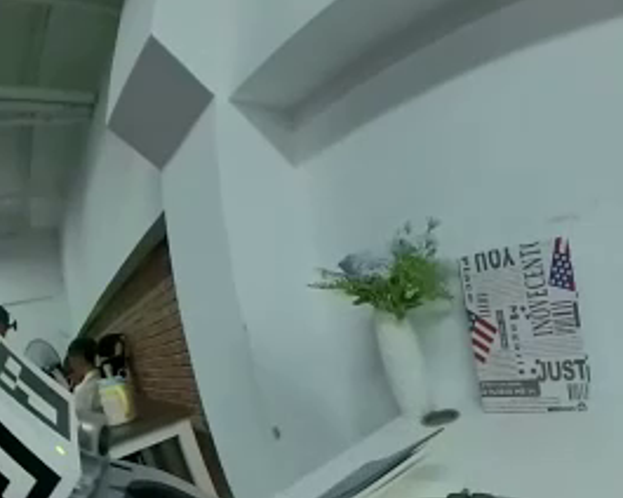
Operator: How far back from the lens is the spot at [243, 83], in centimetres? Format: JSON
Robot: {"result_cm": 80.7}
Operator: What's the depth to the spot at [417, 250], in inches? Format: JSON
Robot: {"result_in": 21.2}
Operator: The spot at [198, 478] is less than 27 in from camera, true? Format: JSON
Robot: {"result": false}
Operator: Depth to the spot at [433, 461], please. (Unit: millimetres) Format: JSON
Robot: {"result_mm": 372}
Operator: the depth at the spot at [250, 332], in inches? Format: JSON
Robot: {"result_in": 29.8}
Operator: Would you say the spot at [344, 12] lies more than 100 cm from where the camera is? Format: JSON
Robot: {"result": false}
